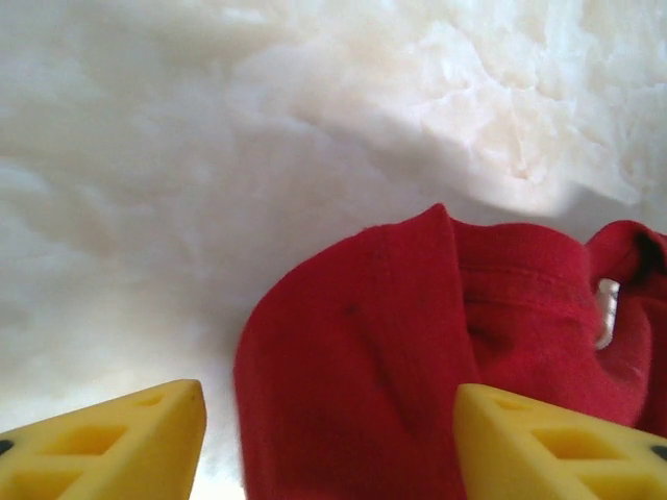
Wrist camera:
Of the spot at pixel column 556, row 460 and the spot at pixel column 328, row 208, nearest the camera position is the spot at pixel column 556, row 460.
A straight line from the spot at pixel column 245, row 275 to the spot at pixel column 556, row 460 would be 102 mm long.
The estimated depth of the spot at pixel column 200, row 347 from the camera is 132 mm.
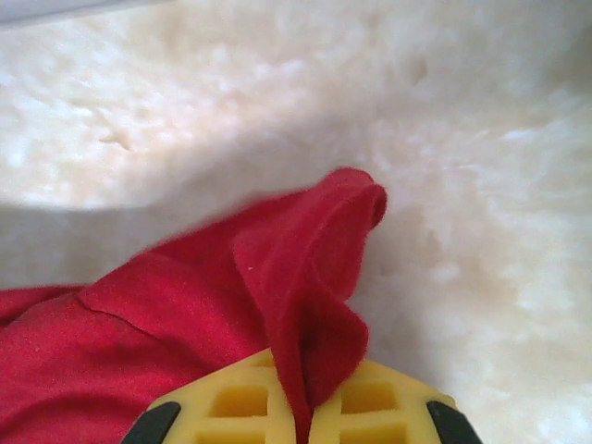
Of the spot at pixel column 501, row 222 and the spot at pixel column 30, row 214, nearest the camera position is the spot at pixel column 501, row 222.
A straight line from the spot at pixel column 12, row 264 to the spot at pixel column 501, row 222 would be 363 mm long.
The estimated depth of the spot at pixel column 12, row 264 from the camera is 293 mm.
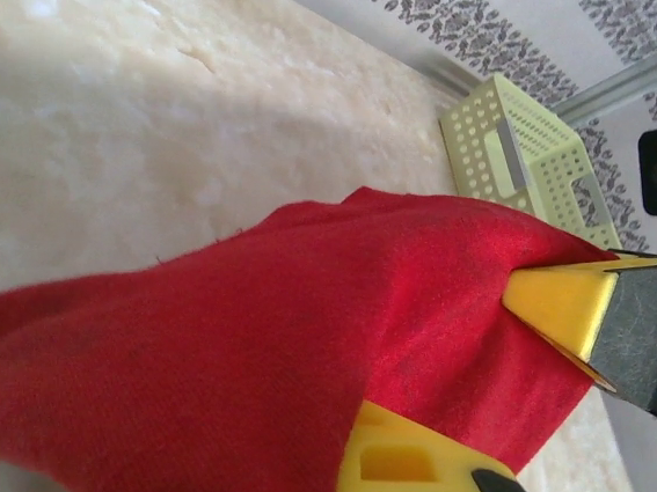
Of the spot at pixel column 144, row 198 and the spot at pixel column 651, row 320, nearest the camera position is the spot at pixel column 651, row 320.
A straight line from the spot at pixel column 320, row 7 to the spot at pixel column 101, row 101 would be 280 mm long.
The estimated depth of the spot at pixel column 128, row 239 from the camera is 242 mm.
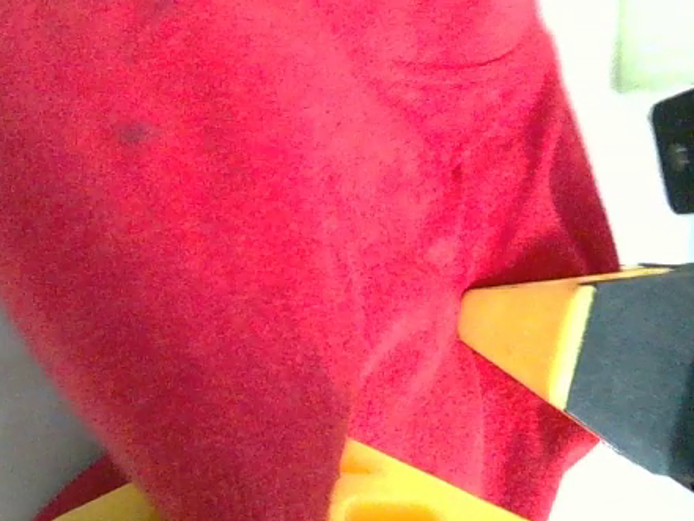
Of the spot at pixel column 375, row 18 and the spot at pixel column 44, row 133, nearest the camera position is the spot at pixel column 44, row 133.
A straight line from the spot at pixel column 661, row 512 to the spot at pixel column 375, row 18 would be 575 mm long.
The estimated depth of the spot at pixel column 337, row 90 from the camera is 152 mm.
